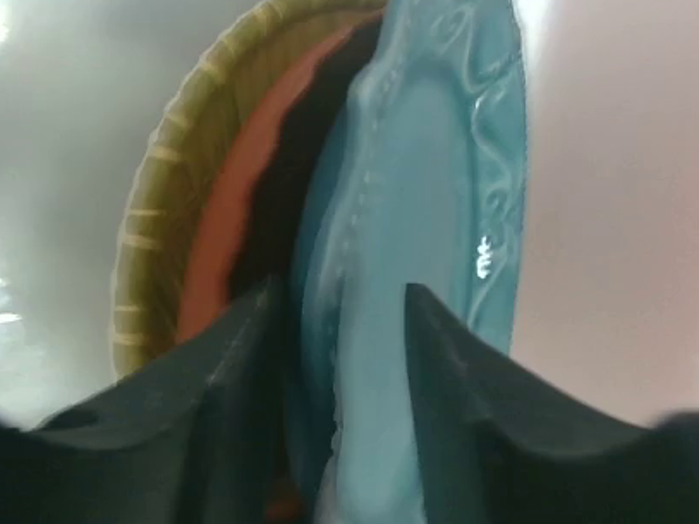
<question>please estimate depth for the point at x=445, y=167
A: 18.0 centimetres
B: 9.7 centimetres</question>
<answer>A</answer>
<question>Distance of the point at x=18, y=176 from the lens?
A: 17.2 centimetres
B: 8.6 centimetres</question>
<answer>A</answer>
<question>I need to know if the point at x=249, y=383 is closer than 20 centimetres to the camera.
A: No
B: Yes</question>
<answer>B</answer>
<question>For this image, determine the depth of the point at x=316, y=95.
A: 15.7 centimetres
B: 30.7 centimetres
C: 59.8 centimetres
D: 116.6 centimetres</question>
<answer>A</answer>
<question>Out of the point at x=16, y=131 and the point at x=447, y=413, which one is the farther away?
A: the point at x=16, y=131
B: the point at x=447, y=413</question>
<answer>A</answer>
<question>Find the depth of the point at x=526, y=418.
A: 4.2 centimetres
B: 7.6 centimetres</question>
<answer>B</answer>
